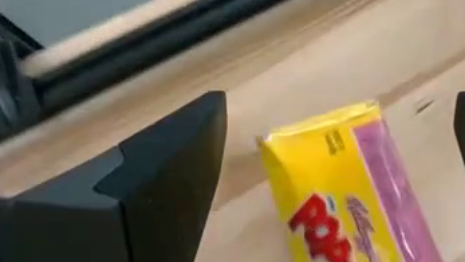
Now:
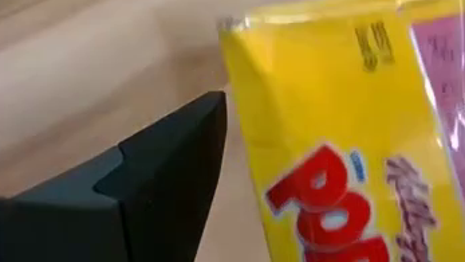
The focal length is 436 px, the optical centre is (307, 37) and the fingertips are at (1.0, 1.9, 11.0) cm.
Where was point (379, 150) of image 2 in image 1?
[341, 194]
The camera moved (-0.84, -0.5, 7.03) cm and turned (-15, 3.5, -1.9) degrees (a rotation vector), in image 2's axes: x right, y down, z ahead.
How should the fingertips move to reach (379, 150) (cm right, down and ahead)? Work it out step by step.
In image 1: (341, 194)
Lens distortion: small
Corrected for the turn = (341, 194) rotated by (15, -3.5, 1.9) degrees = (310, 74)
Disparity in y = 74 - 150 = -76 px
Pixels from centre = 74 - 37 = 37 px
Depth = (focal length * move down - pixels from centre * move ahead) / disparity = (436 * (-0.5) - 37 * 7.03) / (-76) = (-218 - 260.11) / (-76) = -478.11 / (-76) = 6.3 cm
Right of the camera = (x - centre x) * depth / focal length = (379 - 307) * 6.3 / 436 = 1.0 cm
Down from the camera = (y - centre y) * depth / focal length = (150 - 37) * 6.3 / 436 = 1.6 cm
From the fingertips = (right, down, depth) - fingertips = (1.0, 1.6, 6.3) - (1.0, 1.9, 11.0) = (0.0, -0.3, -4.7) cm
Between the fingers? no
